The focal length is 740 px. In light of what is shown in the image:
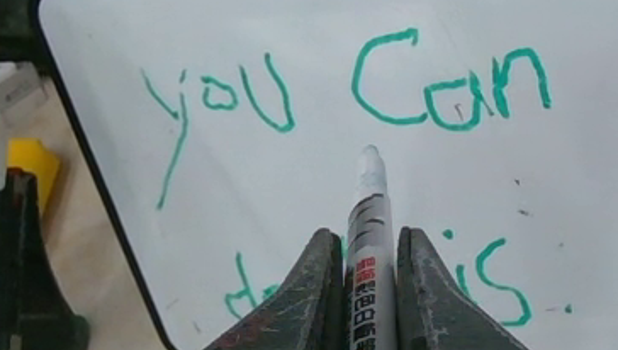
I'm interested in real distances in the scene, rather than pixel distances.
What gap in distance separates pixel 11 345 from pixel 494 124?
0.867 ft

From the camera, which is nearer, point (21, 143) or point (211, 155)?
point (211, 155)

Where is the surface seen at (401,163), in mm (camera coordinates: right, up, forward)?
(38, 5, 297)

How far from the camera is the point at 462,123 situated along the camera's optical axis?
27.8 cm

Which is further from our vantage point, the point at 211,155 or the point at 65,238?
the point at 65,238

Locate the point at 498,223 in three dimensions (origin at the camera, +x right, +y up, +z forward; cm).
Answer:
(7.7, -1.9, 29.1)

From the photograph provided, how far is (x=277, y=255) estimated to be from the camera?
34.6cm

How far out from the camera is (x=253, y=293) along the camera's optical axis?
36.3cm

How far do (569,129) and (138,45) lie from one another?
0.185m

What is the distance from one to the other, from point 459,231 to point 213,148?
115 mm

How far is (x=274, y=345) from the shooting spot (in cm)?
8.7

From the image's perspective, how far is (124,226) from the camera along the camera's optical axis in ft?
1.245

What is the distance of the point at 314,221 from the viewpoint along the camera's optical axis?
329 mm

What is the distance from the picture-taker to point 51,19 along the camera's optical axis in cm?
33.9

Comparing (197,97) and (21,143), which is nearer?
(197,97)

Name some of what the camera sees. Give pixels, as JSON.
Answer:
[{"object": "marker", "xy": [365, 325]}]

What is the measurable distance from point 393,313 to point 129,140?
26.3 centimetres

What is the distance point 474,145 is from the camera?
0.919ft
